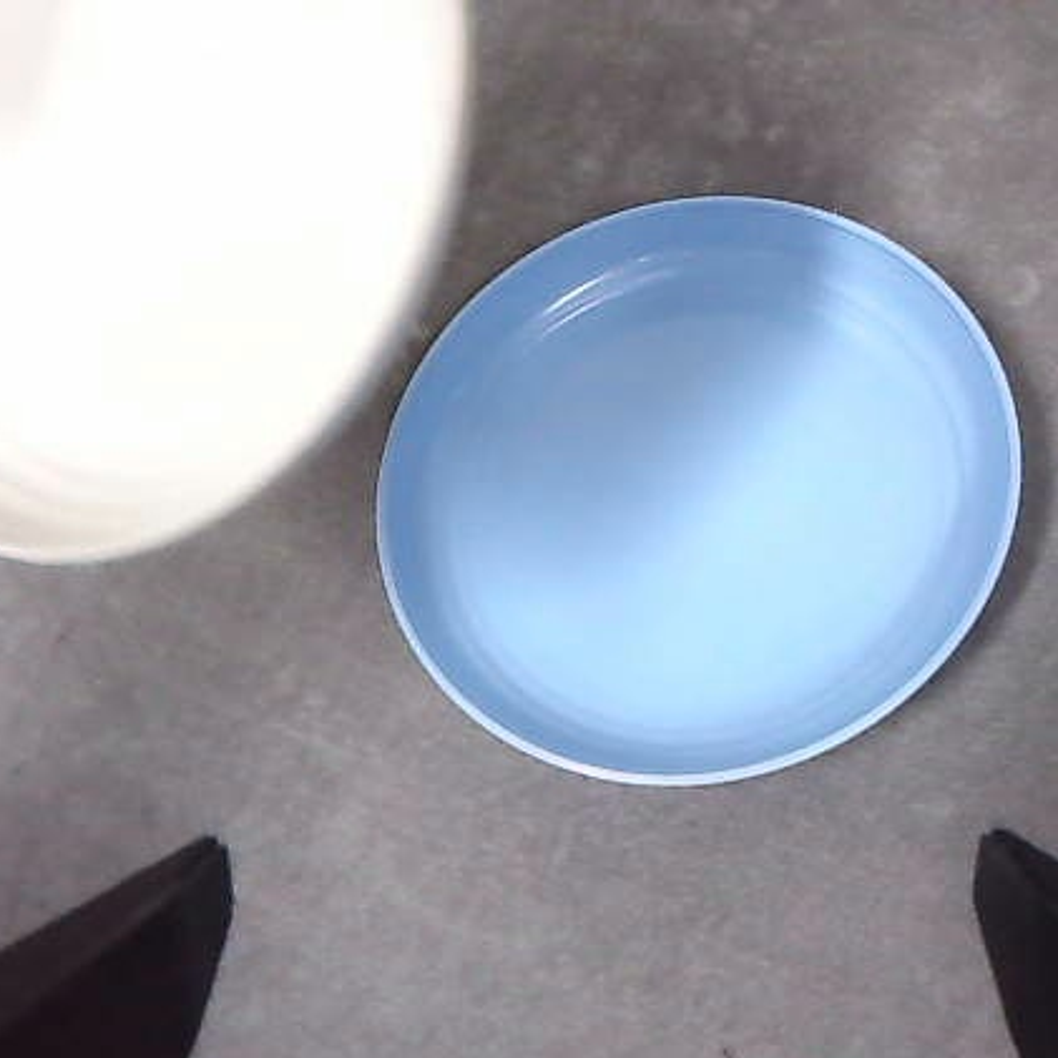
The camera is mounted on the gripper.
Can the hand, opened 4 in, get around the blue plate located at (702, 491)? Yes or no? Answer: no
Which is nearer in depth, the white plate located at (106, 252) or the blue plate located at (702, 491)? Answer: white plate
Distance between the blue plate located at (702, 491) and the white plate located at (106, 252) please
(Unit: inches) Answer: 7.4
